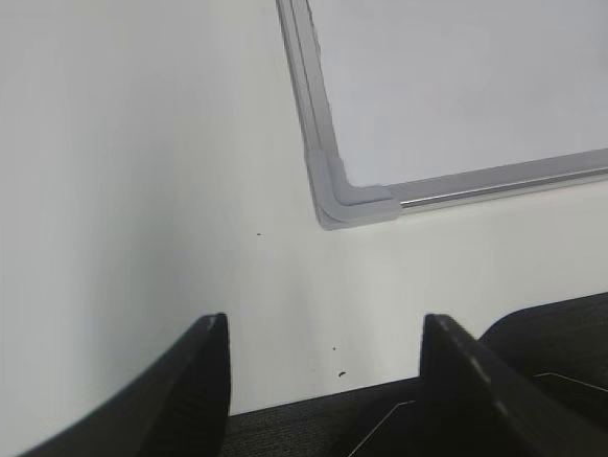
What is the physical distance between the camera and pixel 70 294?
30.3 cm

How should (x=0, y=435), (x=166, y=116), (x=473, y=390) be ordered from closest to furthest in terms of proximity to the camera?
(x=473, y=390)
(x=0, y=435)
(x=166, y=116)

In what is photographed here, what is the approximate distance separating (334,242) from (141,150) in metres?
0.134

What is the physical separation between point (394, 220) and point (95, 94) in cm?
20.7

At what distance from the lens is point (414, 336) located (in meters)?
0.298

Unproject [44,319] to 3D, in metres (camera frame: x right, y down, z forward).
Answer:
(-0.149, 0.052, 0.299)

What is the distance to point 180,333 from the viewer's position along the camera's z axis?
298 mm

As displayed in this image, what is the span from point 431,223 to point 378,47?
121 mm

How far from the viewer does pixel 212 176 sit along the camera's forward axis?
12.60 inches

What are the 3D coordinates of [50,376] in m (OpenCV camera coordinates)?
(-0.141, 0.083, 0.292)

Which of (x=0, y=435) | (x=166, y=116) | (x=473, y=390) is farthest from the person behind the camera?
(x=166, y=116)

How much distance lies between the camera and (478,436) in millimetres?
84

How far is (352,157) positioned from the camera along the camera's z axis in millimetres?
317

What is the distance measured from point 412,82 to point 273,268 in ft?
0.489

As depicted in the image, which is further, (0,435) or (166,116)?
(166,116)

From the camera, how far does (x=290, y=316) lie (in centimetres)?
30.1

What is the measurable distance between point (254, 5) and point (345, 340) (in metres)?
0.229

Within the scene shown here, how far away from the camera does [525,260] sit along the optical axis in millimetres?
309

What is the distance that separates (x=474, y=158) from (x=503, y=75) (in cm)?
6.1

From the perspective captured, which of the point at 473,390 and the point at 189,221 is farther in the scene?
the point at 189,221

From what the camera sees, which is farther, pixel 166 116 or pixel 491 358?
pixel 166 116

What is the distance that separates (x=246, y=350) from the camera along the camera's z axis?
296mm

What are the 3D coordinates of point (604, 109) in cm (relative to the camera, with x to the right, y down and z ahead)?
(19.0, -7.5, 32.5)
